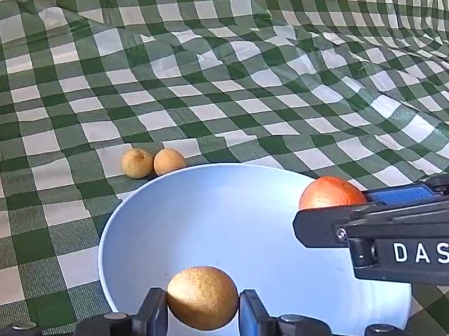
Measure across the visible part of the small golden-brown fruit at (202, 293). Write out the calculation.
True size ≈ 2.3 cm
Edge pixels: (202, 266), (202, 330)
Size in the image = 330 - 266 = 64 px
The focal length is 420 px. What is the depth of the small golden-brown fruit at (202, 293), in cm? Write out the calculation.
Depth = focal length * true size / size in the image = 420 * 2.3 / 64 = 15.1 cm
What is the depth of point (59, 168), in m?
0.350
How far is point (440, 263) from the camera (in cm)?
11.3
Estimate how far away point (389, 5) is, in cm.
78.8
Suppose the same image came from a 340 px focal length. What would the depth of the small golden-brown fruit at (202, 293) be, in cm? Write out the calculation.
Depth = focal length * true size / size in the image = 340 * 2.3 / 64 = 12.2 cm
